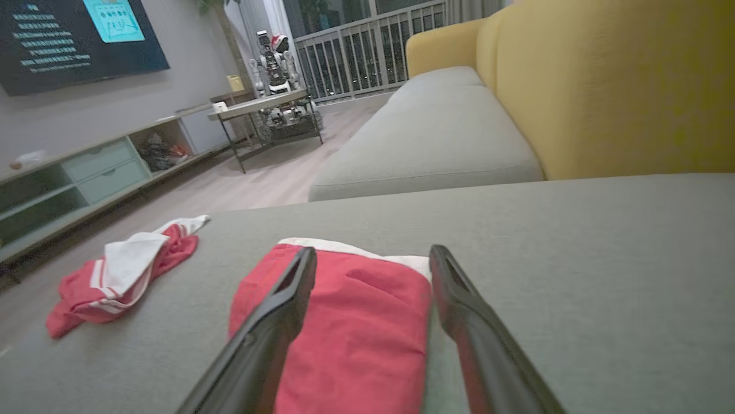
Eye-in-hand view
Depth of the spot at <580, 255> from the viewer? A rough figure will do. 26 cm
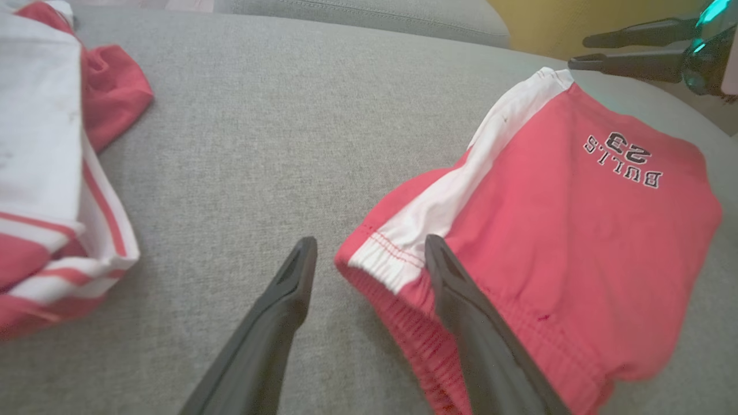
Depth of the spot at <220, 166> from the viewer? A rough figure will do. 15 cm
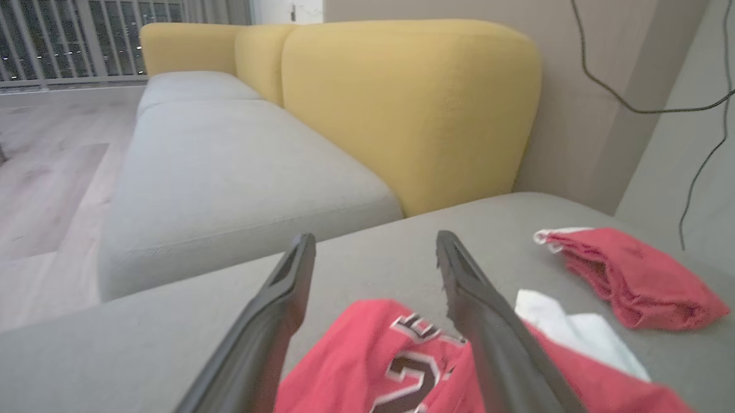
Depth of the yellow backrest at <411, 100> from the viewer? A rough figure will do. 65 cm
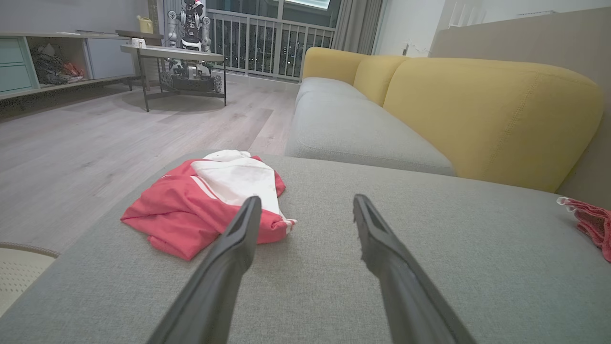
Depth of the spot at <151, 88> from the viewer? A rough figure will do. 245 cm
